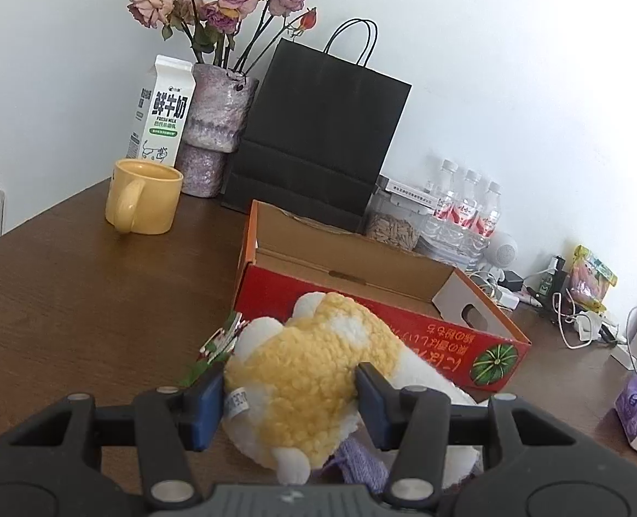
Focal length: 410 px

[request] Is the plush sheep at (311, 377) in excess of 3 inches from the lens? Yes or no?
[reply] Yes
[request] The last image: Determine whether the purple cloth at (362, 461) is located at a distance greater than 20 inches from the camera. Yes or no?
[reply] No
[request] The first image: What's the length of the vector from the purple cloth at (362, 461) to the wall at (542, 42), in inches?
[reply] 38.2
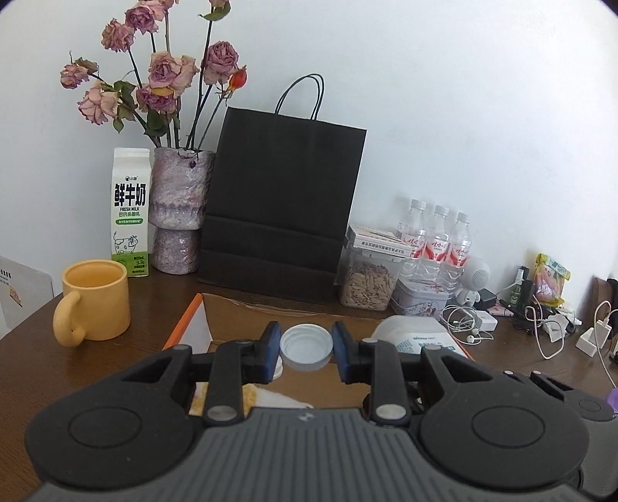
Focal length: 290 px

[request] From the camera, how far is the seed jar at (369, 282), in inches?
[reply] 20.9
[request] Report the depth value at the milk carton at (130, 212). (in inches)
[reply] 17.0
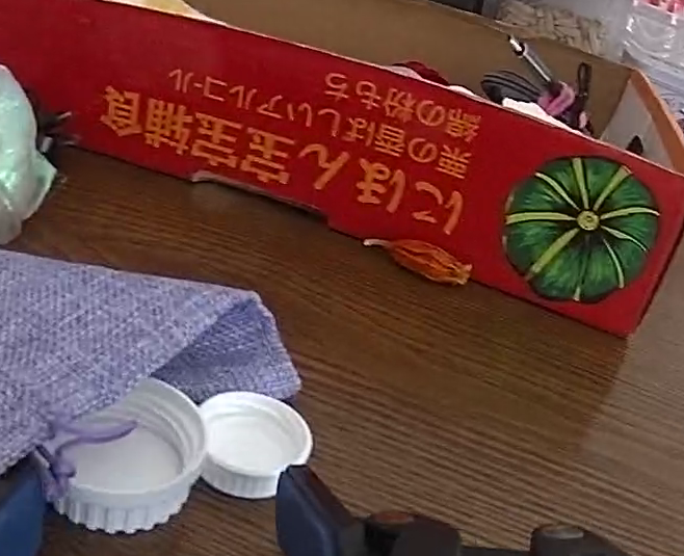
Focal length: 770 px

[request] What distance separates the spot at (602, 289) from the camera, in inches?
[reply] 11.4
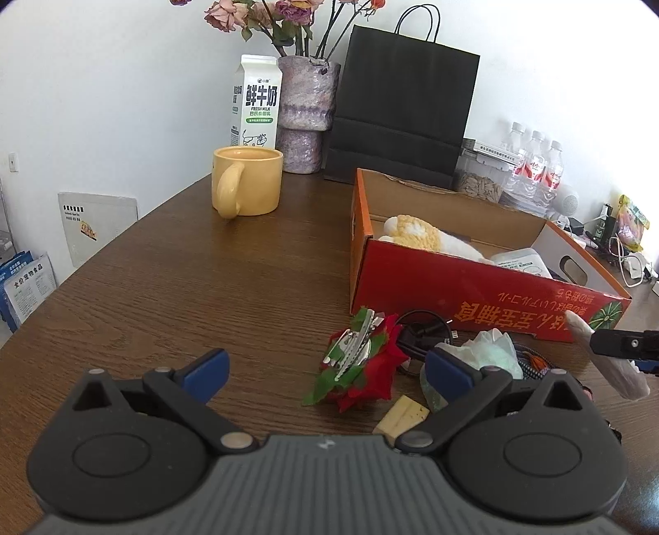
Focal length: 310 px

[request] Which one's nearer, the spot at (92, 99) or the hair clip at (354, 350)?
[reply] hair clip at (354, 350)
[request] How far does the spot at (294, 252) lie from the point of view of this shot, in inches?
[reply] 12.9
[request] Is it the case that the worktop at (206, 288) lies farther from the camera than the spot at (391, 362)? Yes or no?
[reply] Yes
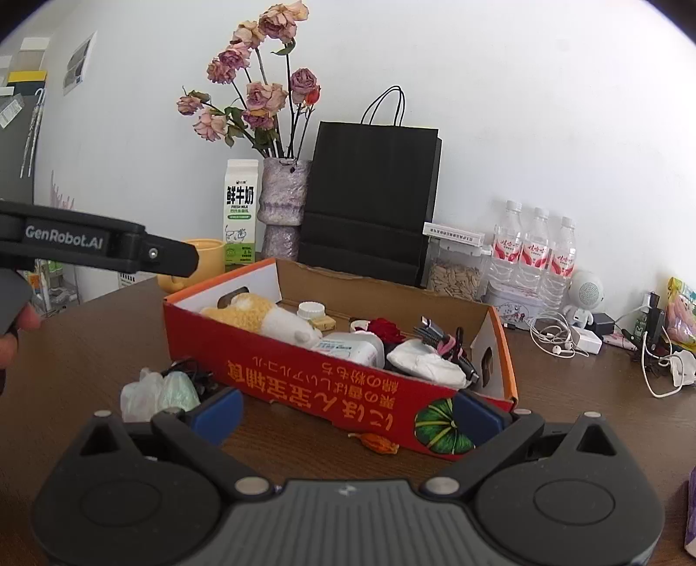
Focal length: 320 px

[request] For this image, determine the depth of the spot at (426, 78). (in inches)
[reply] 22.0
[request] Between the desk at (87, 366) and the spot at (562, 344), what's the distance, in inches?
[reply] 27.5
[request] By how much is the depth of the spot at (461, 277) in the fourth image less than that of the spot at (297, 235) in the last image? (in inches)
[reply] 18.9
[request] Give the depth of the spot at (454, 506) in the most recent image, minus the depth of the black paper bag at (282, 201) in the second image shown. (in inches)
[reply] -17.5
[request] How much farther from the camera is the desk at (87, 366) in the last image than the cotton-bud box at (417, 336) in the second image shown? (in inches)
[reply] 3.8
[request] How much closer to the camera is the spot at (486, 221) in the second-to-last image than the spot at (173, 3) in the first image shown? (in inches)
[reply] 4.2
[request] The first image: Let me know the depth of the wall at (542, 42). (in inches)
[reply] 30.1
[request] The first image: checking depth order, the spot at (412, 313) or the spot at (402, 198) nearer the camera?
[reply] spot at (412, 313)
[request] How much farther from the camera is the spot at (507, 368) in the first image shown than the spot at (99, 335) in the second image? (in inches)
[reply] 5.2
